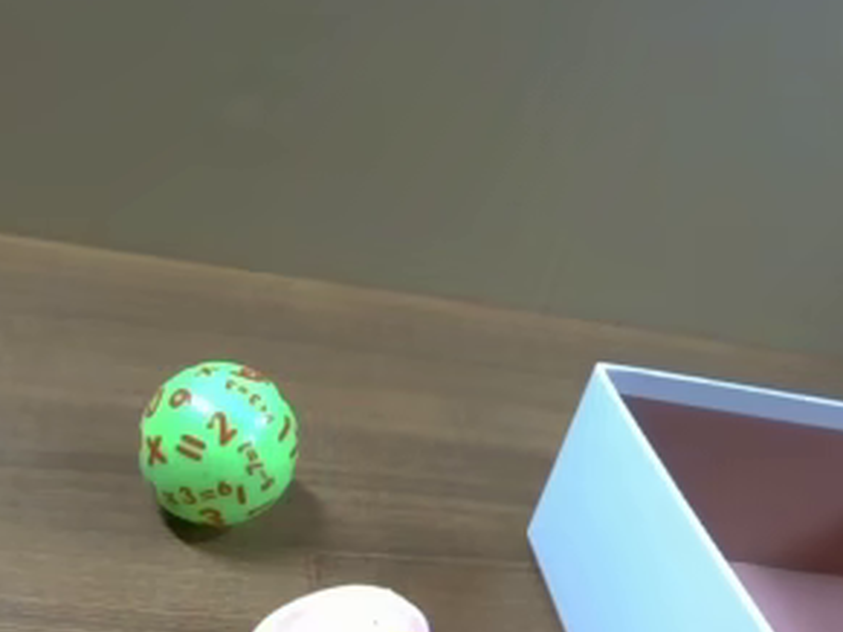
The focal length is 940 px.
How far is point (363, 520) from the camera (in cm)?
41.2
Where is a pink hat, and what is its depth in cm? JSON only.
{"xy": [357, 604], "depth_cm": 29.4}
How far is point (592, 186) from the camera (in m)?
0.610
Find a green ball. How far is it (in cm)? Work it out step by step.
Position in the image: (221, 433)
Edges: (218, 363), (218, 523)
Size in the image = 523 - 363 = 160 px
Real size ≈ 6.2 cm
Depth = focal length × real size / size in the image = 940 × 6.2 / 160 = 36.4 cm
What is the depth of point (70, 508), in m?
0.377
